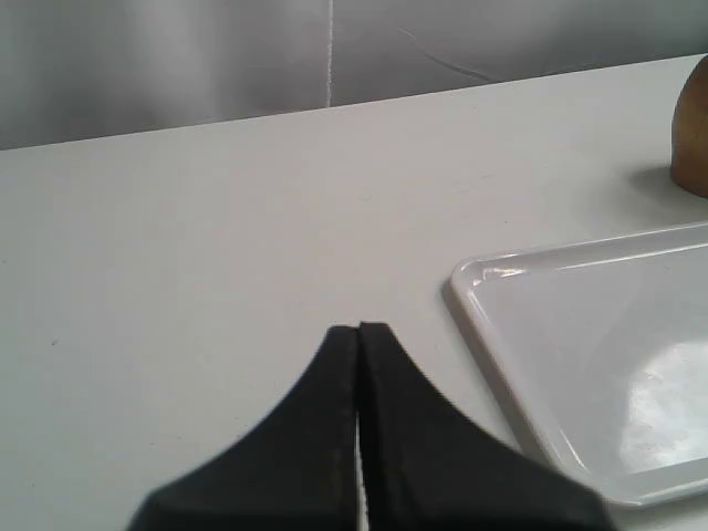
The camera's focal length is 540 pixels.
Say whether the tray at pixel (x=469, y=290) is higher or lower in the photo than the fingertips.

higher

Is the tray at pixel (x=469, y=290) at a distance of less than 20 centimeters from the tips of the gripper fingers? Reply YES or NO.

NO

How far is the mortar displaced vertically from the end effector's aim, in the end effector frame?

up: 0.4 centimeters

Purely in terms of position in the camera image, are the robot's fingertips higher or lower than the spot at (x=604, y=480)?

higher

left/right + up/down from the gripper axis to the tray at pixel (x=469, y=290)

right: 7.7 centimeters, down: 8.6 centimeters

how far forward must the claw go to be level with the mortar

roughly 31.5 centimeters

